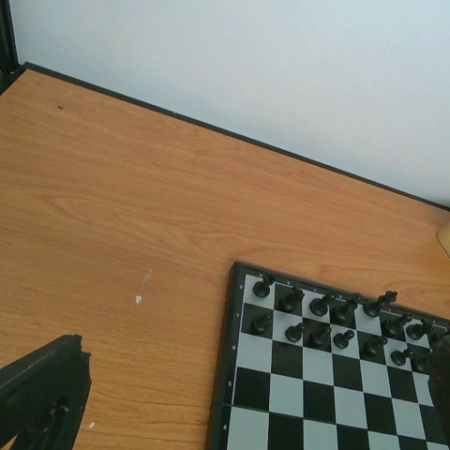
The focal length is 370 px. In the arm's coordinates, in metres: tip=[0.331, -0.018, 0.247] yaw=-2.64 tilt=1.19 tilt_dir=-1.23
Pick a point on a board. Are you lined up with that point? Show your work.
Board: at (290, 396)
Going straight down, the gripper lands: below the image
Offset right in the image ≈ 0.111 m
Offset up in the image ≈ 0.065 m
Image right, in the arm's axes = (cos(yaw), sin(yaw)) = (cos(-2.64), sin(-2.64)) = (-0.877, -0.481)
Image up, in the arm's axes = (-sin(yaw), cos(yaw)) = (0.481, -0.877)
Move = offset right · image right + offset up · image up = 0.111 · (-0.877, -0.481) + 0.065 · (0.481, -0.877) = (-0.066, -0.110) m
New position = tip + move = (0.331, -0.018) + (-0.066, -0.110) = (0.265, -0.128) m
Distance to move = √((-0.066)² + (-0.110)²) = 0.128 m
Lined up (within 0.02 m)? 0.128 ≥ 0.02, so no
